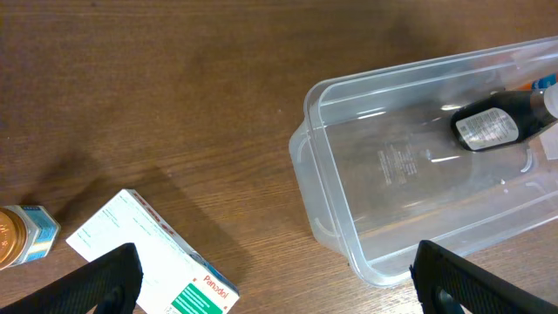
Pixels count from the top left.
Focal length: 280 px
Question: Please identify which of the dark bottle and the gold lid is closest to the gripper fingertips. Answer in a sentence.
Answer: I'd say the gold lid.

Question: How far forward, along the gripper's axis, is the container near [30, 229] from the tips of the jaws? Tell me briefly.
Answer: Roughly 0.072 m ahead of the tips.

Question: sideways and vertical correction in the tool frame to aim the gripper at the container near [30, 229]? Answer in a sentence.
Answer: The alignment correction needed for the container near [30, 229] in gripper coordinates is 0.163 m left and 0.051 m down.

